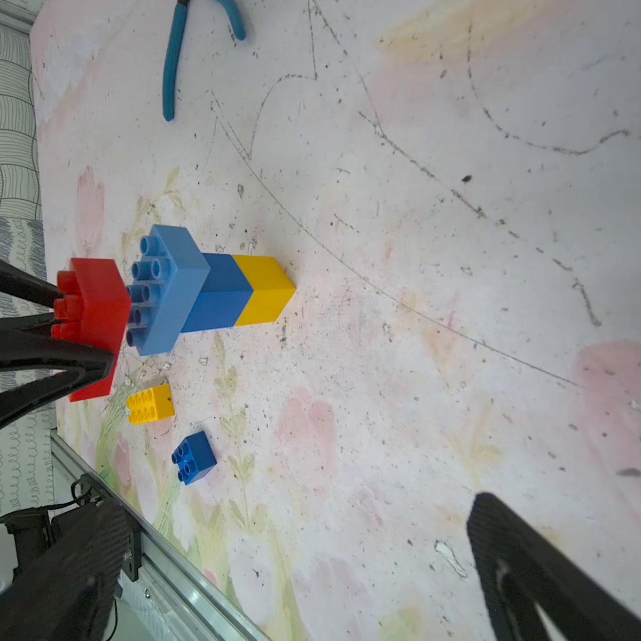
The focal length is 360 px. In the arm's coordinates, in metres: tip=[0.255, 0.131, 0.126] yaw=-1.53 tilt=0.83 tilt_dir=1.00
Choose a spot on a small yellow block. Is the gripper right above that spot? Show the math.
Small yellow block: pixel (271, 283)
Where the gripper would land: (449, 418)
Error right in the image ~ -0.103 m
Error up in the image ~ 0.065 m
Image right, in the arm's axes = (cos(yaw), sin(yaw)) = (cos(-1.53), sin(-1.53)) = (0.041, -0.999)
Image up, in the arm's axes = (-sin(yaw), cos(yaw)) = (0.999, 0.041)
Move = error right * image right + error up * image up = -0.103 * (0.041, -0.999) + 0.065 * (0.999, 0.041) = (0.061, 0.106) m
New position = tip + move = (0.255, 0.131) + (0.061, 0.106) = (0.316, 0.237) m
Distance to move = sqrt(0.061**2 + 0.106**2) = 0.122 m
Lined up (within 0.02 m)? 0.122 >= 0.02, so no
